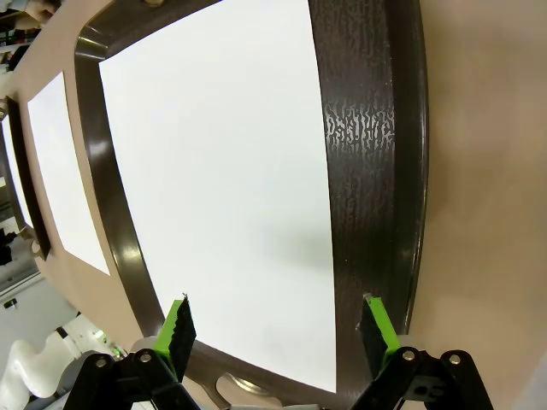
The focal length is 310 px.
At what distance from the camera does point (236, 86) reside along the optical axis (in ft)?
0.561

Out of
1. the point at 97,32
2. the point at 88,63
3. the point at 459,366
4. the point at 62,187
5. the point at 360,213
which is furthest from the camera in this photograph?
the point at 62,187

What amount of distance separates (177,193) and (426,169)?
0.592ft

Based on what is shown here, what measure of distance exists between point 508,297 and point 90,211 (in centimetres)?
44.4

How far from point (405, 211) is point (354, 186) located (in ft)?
0.097

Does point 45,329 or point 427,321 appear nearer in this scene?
point 427,321

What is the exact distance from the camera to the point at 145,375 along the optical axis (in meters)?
0.079

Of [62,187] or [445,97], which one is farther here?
[62,187]

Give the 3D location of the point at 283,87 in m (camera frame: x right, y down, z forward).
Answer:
(0.005, -0.067, 0.156)

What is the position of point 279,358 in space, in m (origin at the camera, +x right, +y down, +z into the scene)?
(0.004, 0.124, 0.244)

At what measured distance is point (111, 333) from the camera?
52.9cm

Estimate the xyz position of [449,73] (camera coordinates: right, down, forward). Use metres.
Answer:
(0.080, -0.064, 0.115)

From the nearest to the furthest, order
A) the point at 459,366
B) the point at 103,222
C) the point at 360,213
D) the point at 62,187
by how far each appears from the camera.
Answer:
the point at 459,366
the point at 360,213
the point at 103,222
the point at 62,187

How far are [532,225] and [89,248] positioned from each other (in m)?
0.512

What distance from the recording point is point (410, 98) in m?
0.121

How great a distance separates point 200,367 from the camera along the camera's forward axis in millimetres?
324

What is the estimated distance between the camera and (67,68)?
0.943ft

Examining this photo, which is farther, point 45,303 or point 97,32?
point 45,303

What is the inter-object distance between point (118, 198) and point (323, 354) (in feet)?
0.777

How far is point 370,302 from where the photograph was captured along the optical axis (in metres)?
0.121

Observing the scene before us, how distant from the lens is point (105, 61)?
0.230 m

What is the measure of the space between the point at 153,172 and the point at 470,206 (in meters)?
0.229

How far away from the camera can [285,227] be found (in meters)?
0.190
